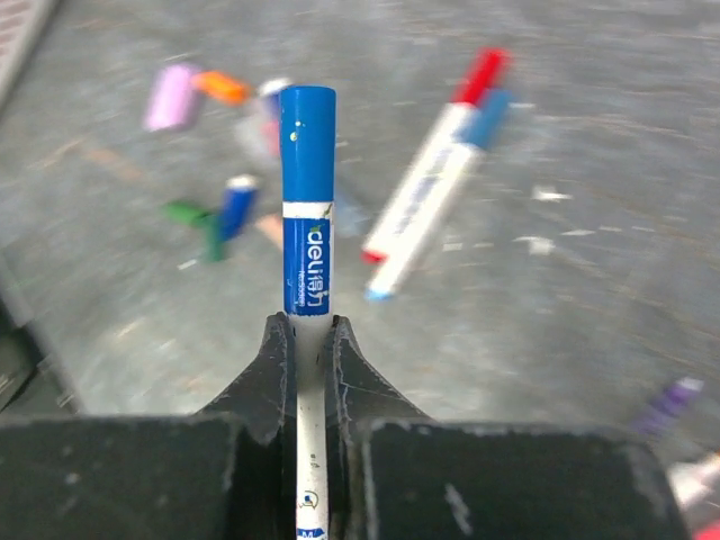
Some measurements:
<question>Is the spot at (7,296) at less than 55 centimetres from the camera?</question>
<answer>Yes</answer>
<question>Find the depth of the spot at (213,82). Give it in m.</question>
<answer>0.307 metres</answer>
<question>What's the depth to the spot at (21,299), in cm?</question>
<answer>39.5 centimetres</answer>
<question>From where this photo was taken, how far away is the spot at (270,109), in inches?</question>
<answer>11.6 inches</answer>
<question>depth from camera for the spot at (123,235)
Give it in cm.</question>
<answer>34.8 centimetres</answer>
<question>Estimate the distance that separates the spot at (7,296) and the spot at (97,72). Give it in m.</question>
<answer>0.210 metres</answer>
